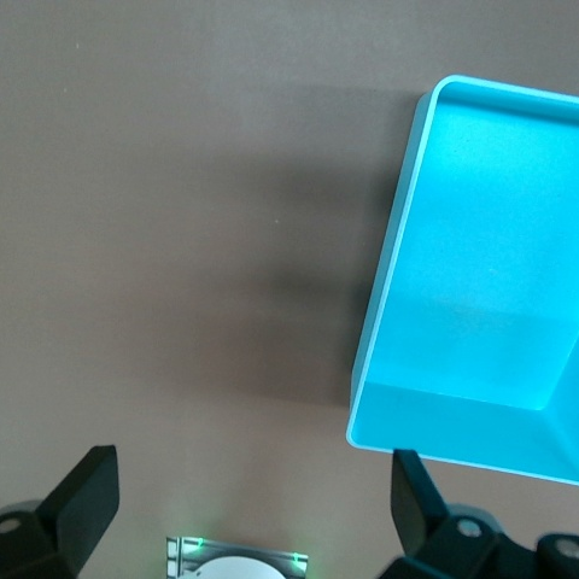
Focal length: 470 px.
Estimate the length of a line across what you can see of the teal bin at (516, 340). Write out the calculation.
True size: about 32.2 cm
Edge pixels: (493, 468), (559, 94)
Apparent size = sqrt((559 - 493)^2 + (468 - 94)^2) = 380 px
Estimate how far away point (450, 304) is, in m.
0.477
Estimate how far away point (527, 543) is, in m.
0.600
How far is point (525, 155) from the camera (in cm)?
41.5
